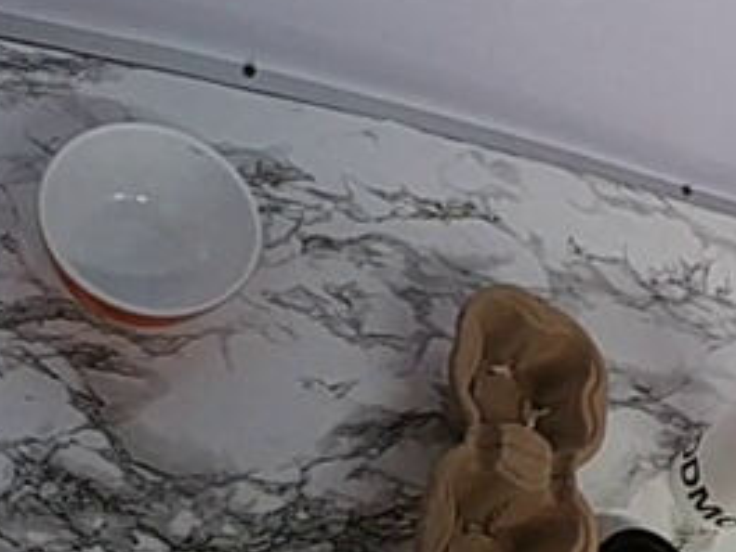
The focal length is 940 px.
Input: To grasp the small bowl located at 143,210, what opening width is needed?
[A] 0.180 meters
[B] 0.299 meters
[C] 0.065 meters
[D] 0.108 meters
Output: D
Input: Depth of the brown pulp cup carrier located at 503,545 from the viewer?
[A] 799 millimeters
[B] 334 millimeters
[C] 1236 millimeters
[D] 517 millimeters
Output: D
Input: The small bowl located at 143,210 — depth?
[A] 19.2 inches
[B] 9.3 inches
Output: A
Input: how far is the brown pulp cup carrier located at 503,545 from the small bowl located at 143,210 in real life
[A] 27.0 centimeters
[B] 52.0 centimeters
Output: A
